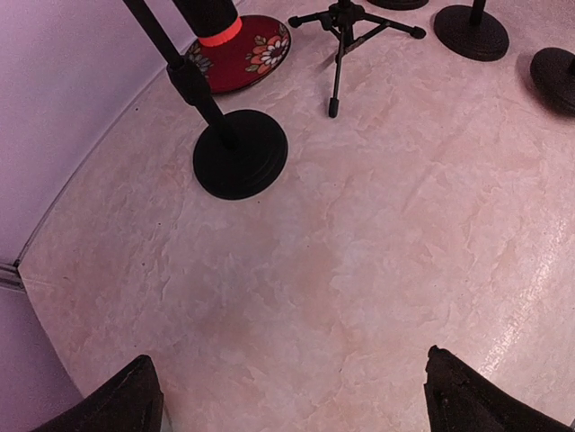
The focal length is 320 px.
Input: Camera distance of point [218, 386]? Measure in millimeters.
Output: 277 mm
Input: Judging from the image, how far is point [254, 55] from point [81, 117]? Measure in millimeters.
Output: 277 mm
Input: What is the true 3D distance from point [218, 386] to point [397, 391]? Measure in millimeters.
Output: 169 mm
